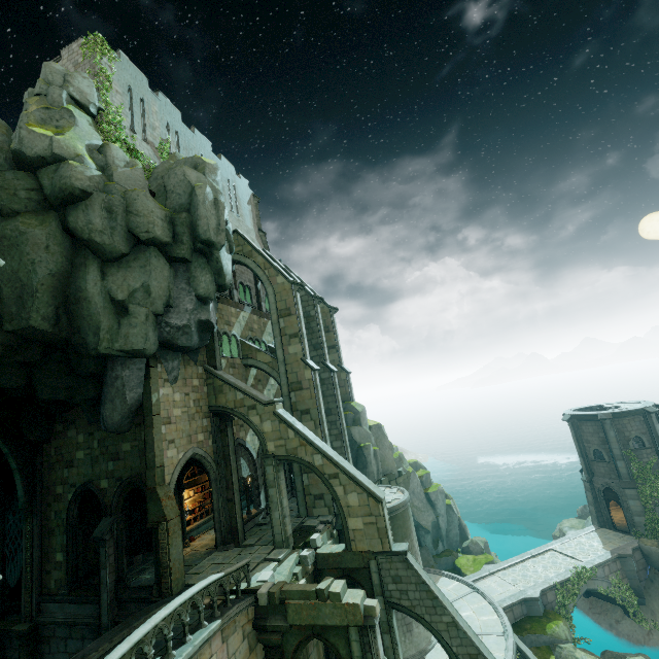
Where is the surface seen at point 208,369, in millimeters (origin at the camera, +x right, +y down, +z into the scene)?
(-7390, 2421, 20125)

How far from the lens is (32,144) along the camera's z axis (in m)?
14.9

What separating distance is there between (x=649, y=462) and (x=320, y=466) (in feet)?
93.8

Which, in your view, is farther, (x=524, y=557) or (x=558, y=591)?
(x=524, y=557)

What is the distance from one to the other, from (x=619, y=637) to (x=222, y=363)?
34.5 meters

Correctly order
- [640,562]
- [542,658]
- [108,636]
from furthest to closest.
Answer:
[640,562] → [542,658] → [108,636]

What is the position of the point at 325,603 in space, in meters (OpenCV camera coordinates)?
(-0.13, 10.19, 12.23)

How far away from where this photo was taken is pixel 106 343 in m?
15.3

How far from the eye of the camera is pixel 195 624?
11930mm

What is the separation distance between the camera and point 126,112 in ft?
69.3

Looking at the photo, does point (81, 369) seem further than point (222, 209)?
No

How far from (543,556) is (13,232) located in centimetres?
4037

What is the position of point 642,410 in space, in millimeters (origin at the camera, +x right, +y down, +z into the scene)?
(26512, 6857, 27953)

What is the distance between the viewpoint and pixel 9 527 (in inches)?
714

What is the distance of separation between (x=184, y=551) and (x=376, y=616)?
41.5ft

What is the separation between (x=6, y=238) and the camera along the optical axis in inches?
573

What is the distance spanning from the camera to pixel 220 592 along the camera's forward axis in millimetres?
13883

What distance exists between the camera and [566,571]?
23844mm

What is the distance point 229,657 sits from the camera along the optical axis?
11.5m

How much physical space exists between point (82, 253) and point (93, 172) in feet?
12.6

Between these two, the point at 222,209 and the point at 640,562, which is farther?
the point at 640,562

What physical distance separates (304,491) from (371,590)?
713 centimetres

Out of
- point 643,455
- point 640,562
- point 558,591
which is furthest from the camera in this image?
point 643,455
